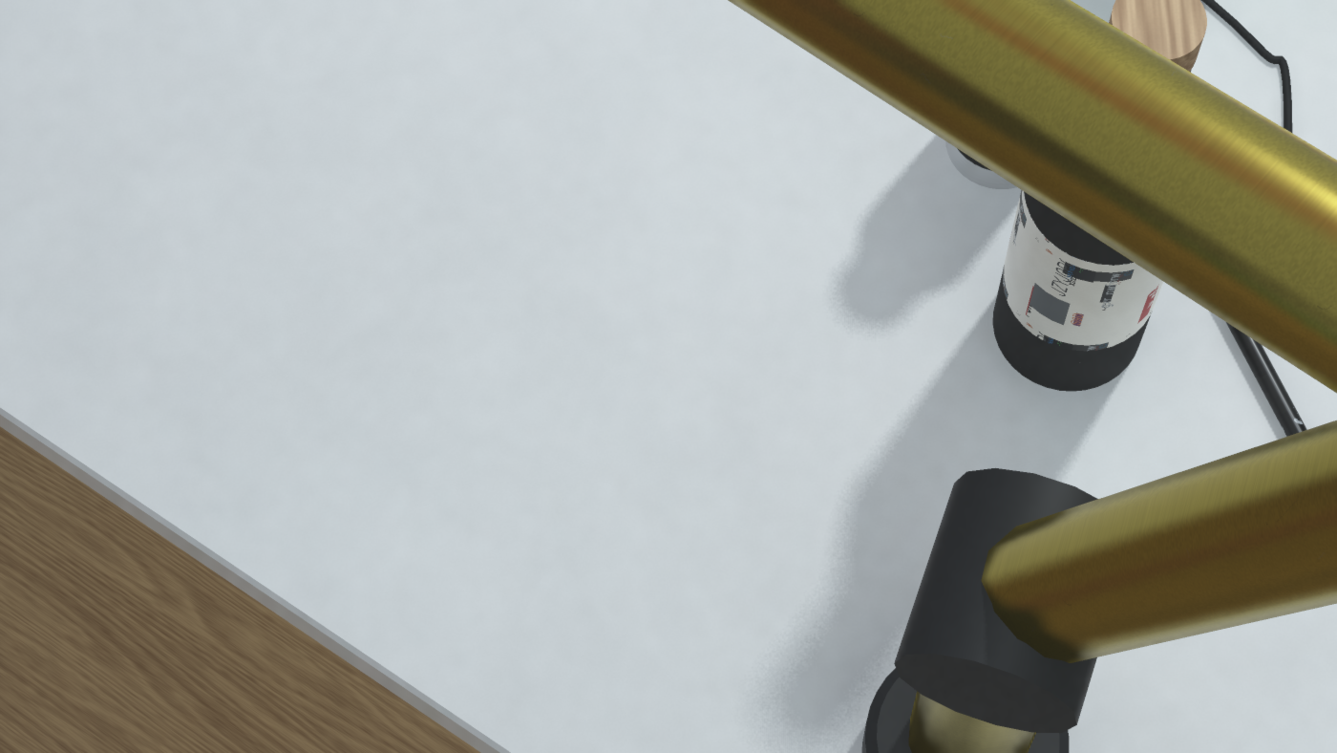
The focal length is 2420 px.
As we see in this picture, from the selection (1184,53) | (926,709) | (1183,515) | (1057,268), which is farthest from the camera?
(1057,268)

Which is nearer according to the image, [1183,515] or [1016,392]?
[1183,515]

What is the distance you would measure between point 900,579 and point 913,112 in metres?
0.385

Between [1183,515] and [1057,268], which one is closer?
[1183,515]

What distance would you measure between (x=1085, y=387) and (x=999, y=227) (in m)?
0.079

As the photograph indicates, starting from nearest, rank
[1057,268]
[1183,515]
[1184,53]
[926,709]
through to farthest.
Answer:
[1183,515]
[1184,53]
[926,709]
[1057,268]

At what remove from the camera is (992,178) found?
994 mm

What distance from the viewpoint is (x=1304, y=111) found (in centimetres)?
101.2

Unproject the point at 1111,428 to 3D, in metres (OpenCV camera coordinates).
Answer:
(0.175, 0.021, 0.958)

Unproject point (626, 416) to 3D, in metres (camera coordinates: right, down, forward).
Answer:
(-0.017, 0.016, 0.966)

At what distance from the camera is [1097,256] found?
2.804ft

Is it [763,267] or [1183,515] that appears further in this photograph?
[763,267]

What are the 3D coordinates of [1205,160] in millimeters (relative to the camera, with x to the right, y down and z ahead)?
(119, -48, 534)

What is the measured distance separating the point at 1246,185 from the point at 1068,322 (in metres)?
0.380

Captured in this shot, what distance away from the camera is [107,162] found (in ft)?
3.337

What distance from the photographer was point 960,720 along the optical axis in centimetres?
78.4

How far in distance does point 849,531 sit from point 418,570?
0.168m

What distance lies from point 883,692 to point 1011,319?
15.9 centimetres

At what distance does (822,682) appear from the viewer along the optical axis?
92.0 cm

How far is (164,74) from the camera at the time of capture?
1.034m

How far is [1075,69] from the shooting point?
550 mm

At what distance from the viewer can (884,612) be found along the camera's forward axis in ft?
3.054

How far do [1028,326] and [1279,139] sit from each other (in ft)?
1.292
